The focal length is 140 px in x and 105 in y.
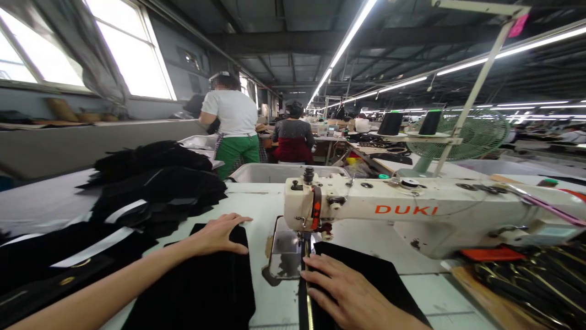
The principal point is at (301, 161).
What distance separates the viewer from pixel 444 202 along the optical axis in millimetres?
244

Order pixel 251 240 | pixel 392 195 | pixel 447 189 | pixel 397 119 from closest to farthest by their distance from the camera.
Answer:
1. pixel 392 195
2. pixel 447 189
3. pixel 251 240
4. pixel 397 119

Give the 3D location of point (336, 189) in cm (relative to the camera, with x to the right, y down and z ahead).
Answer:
(5.9, 6.2, 24.3)

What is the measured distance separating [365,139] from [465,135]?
51.57 inches

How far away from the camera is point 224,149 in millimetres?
1163

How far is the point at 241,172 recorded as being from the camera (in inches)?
39.05

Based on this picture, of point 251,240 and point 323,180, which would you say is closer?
point 323,180

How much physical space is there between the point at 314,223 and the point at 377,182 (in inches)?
6.30

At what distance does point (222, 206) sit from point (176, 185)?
6.59 inches

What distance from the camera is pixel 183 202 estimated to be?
1.281ft

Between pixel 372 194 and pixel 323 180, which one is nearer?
pixel 372 194

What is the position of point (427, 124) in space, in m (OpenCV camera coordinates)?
(0.450, -0.182, 0.514)

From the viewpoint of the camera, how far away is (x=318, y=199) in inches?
7.61

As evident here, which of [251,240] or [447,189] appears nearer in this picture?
[447,189]

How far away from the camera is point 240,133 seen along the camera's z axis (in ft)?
3.76

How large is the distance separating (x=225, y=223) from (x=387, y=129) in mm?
615

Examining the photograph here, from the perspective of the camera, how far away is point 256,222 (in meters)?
0.40

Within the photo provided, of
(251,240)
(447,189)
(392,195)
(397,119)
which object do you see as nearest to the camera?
(392,195)

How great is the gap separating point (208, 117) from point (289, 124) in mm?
700

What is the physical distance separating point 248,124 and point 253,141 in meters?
0.19

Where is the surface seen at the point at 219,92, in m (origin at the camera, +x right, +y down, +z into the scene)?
(-0.551, -0.616, 0.957)

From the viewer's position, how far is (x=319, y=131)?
76.94 inches

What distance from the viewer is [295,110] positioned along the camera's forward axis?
142.2 cm
